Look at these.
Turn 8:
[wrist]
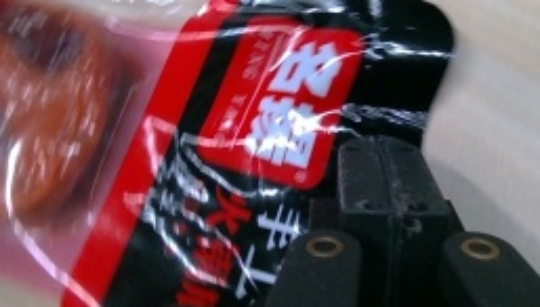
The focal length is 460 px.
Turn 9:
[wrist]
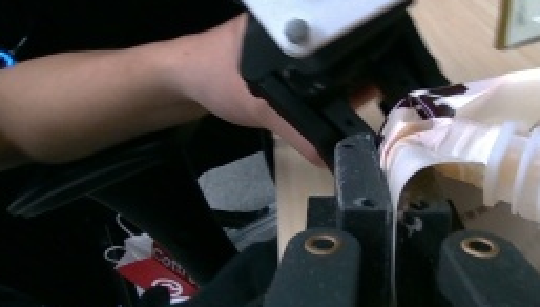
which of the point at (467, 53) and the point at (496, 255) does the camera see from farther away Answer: point at (467, 53)
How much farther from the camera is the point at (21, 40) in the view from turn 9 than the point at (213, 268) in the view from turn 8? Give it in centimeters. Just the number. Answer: 111.9
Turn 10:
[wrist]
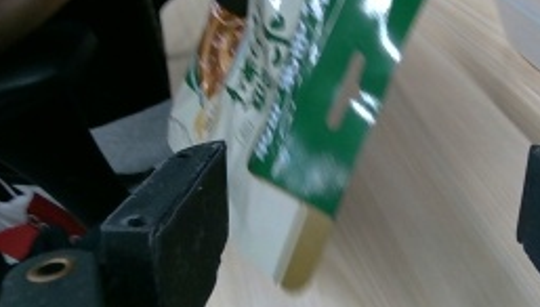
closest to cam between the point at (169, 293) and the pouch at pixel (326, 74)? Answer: point at (169, 293)
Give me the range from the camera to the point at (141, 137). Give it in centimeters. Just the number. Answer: 149.6
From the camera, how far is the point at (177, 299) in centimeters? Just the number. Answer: 7.5
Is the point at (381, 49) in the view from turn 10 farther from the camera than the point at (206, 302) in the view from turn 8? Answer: Yes.
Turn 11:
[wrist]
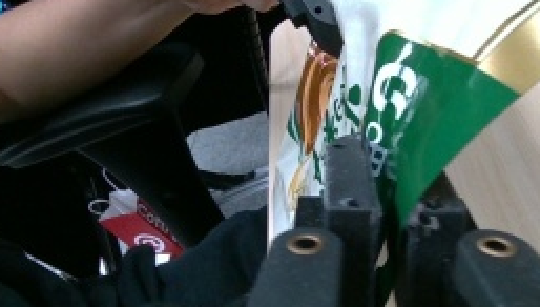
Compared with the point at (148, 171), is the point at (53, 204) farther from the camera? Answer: Yes.
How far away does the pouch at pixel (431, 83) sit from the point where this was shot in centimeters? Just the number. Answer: 8.0
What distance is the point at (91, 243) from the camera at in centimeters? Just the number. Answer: 136.5
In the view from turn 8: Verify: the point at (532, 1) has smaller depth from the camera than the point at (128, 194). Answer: No.
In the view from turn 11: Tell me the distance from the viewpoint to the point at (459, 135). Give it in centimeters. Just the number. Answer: 7.2
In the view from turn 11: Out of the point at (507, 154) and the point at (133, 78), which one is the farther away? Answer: point at (133, 78)
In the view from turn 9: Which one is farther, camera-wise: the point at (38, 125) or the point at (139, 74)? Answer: point at (38, 125)
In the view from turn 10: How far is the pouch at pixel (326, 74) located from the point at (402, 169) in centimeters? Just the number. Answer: 11.1
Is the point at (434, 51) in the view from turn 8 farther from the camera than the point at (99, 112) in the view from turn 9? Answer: No.
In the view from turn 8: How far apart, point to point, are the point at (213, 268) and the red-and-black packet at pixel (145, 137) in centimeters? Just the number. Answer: 3.3
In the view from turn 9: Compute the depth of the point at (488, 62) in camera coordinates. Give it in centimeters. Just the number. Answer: 28.1
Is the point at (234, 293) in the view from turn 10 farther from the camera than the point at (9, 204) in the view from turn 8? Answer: Yes.
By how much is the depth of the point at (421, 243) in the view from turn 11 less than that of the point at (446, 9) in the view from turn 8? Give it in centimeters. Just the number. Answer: 4.9
